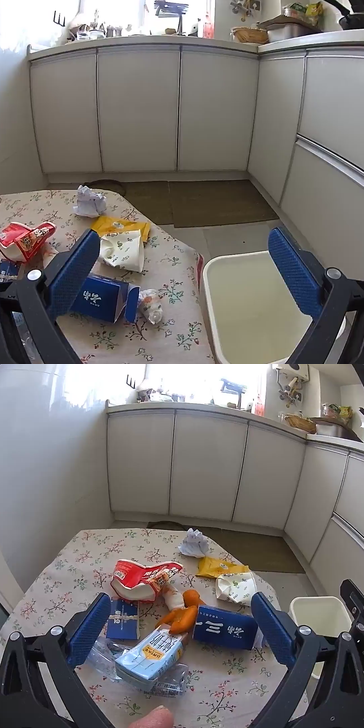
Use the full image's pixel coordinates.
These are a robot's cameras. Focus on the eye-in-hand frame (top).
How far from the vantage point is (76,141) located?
3.157 ft

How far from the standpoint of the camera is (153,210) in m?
0.92

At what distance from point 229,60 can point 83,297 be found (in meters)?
1.04

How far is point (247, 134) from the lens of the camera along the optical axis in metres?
1.04

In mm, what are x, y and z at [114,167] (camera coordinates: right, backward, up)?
(-357, -1060, 75)

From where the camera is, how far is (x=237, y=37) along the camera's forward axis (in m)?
0.93

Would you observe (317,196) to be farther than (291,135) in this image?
No

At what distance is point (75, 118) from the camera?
90.6 cm

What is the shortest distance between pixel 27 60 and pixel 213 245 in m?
1.25

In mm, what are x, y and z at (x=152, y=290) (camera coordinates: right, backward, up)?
(-43, -268, -157)

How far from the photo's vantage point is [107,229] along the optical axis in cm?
39.5

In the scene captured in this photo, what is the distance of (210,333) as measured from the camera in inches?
9.20

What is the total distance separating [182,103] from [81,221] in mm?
730

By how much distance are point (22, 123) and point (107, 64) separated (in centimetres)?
52.5

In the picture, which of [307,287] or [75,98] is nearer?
[307,287]

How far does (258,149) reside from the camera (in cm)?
99.1

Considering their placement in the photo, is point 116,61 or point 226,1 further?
point 226,1
